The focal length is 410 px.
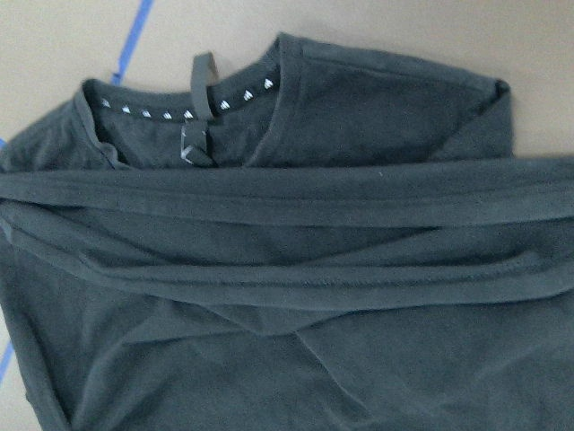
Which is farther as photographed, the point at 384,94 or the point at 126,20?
the point at 126,20

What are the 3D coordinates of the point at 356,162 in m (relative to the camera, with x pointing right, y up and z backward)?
(0.051, 0.038, -0.309)

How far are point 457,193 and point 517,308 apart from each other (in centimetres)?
9.3

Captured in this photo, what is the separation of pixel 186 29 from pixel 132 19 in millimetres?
51

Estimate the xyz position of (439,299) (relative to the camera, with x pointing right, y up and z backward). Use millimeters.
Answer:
(111, -63, -305)

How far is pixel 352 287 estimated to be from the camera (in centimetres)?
32.1

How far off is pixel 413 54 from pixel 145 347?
345 millimetres

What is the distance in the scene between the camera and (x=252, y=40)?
0.317 meters

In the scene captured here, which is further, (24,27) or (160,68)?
(24,27)

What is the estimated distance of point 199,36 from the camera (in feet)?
1.075

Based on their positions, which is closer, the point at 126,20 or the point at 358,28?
the point at 358,28

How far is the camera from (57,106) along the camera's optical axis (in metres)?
0.372

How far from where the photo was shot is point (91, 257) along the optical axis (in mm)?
390

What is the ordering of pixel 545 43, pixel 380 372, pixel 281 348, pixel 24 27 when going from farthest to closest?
pixel 24 27, pixel 281 348, pixel 380 372, pixel 545 43

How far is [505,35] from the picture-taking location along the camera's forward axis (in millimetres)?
269

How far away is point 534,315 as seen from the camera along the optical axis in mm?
293

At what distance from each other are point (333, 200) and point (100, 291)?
0.823ft

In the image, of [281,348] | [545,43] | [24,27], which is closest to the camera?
[545,43]

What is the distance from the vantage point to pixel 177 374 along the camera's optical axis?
388 mm

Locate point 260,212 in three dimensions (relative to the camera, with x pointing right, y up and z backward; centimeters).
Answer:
(-2.2, 0.1, -33.7)

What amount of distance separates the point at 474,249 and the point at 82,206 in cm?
33.7

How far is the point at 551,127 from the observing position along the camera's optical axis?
0.271 metres

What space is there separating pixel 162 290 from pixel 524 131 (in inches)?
12.31
